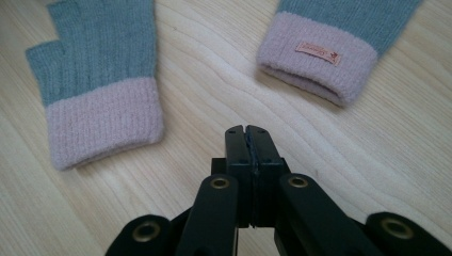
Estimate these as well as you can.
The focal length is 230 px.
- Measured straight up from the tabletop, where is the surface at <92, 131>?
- ~1.5 cm
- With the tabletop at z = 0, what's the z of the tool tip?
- ~5.8 cm
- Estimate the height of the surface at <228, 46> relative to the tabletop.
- ~0.0 cm
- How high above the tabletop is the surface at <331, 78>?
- ~1.9 cm
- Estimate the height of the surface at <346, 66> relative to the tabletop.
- ~1.8 cm
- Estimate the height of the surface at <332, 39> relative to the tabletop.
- ~1.7 cm
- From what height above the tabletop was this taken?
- ~16.8 cm
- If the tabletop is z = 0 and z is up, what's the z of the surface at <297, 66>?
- ~1.9 cm
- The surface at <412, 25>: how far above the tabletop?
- ~0.0 cm
